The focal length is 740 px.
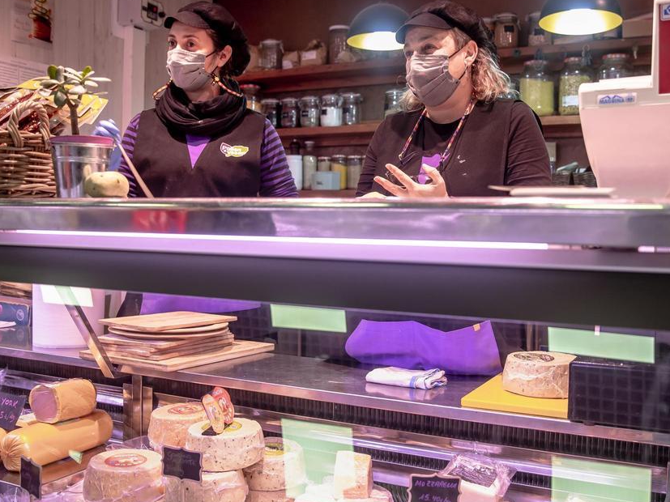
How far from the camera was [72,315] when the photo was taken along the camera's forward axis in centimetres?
166

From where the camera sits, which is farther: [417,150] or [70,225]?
[417,150]

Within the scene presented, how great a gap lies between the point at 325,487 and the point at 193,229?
0.73 meters

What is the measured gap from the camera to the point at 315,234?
900mm

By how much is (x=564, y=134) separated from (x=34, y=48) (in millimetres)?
3443

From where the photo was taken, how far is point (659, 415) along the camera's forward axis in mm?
1106

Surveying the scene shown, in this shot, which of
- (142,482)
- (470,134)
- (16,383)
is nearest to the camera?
(142,482)

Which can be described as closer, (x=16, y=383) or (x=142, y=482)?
(x=142, y=482)

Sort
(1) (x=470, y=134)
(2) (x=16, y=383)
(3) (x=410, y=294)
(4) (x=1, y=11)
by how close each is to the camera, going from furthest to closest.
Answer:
(4) (x=1, y=11) → (1) (x=470, y=134) → (2) (x=16, y=383) → (3) (x=410, y=294)

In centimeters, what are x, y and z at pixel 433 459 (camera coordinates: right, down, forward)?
(20, 42, 149)

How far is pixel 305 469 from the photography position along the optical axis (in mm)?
1529

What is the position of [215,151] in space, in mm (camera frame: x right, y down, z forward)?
(-428, -358, 2682)

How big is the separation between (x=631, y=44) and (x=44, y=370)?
12.5ft

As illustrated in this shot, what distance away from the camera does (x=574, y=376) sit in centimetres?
117

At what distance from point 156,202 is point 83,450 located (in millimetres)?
927

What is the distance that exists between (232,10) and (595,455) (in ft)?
18.9

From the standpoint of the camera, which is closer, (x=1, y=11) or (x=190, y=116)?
(x=190, y=116)

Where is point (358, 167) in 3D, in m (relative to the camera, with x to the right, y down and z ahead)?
(0.17, -0.61, 5.37)

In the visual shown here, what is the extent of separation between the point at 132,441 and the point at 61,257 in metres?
0.71

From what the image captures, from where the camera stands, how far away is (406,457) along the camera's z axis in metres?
1.52

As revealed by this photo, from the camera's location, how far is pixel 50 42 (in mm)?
4849

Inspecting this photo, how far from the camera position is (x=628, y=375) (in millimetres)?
1100

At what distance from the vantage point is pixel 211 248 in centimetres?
100
